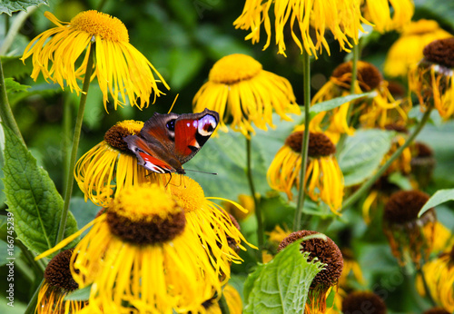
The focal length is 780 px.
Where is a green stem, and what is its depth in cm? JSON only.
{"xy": [75, 144], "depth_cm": 35.8}
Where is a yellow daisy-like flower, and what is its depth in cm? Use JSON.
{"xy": [107, 64], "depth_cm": 36.8}
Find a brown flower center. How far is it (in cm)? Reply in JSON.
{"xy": [147, 228], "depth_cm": 31.4}
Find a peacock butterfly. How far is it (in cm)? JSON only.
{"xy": [172, 140], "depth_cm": 40.6}
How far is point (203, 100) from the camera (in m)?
0.47
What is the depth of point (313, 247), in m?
0.36
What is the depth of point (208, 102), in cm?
46.2
